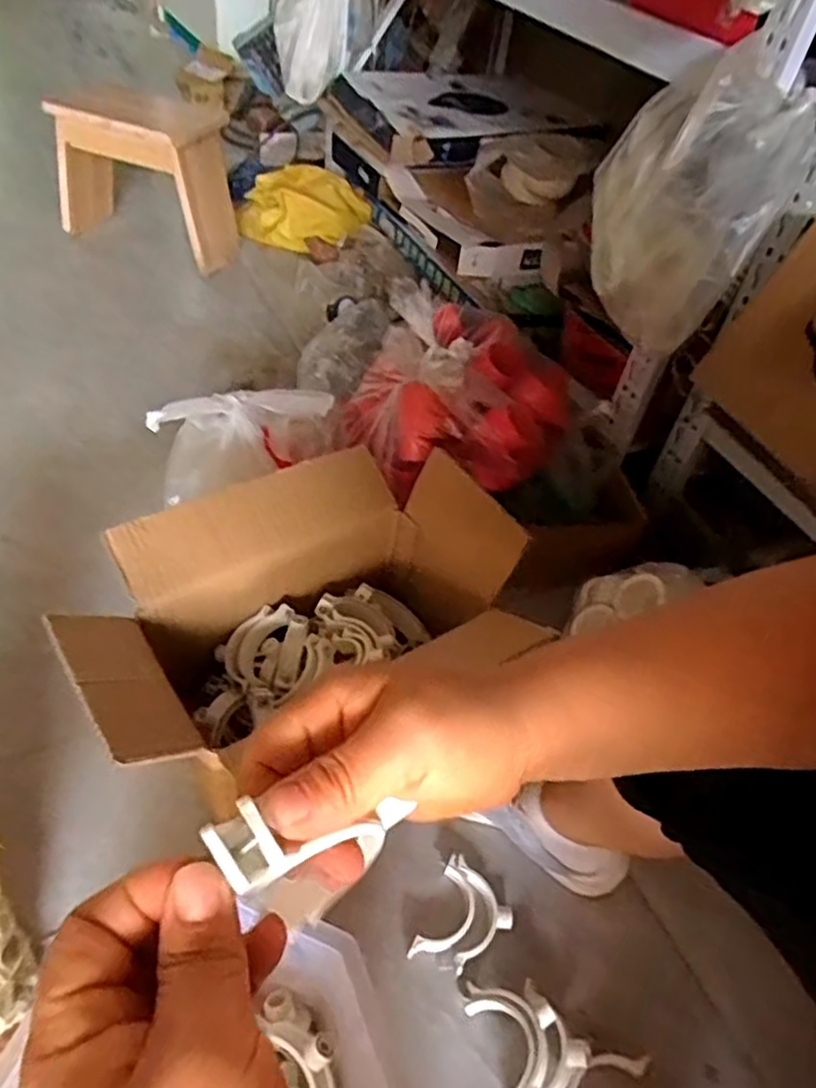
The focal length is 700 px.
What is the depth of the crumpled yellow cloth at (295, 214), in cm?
153.1
